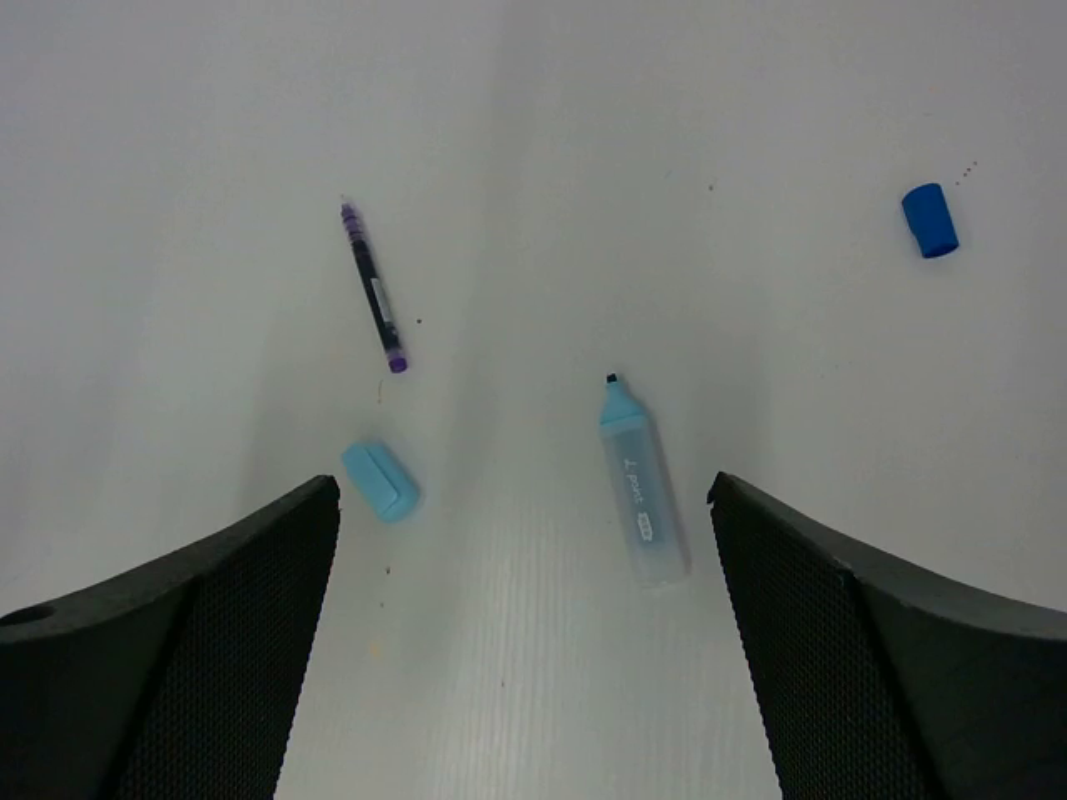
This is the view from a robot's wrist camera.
Assuming x increases rightward, does the slim pen at pixel (x=354, y=225) have a larger x-coordinate than the image's centre pixel?
Answer:
No.
Would the centre of the photo get closer to the dark blue cap at pixel (x=924, y=204) if the dark blue cap at pixel (x=924, y=204) were nudged slightly leftward?
Answer:
Yes.
Which side of the dark blue cap at pixel (x=924, y=204), left or right as the camera sees it, would you poke so that it slides farther from the slim pen at pixel (x=354, y=225)?
Answer:
Left.
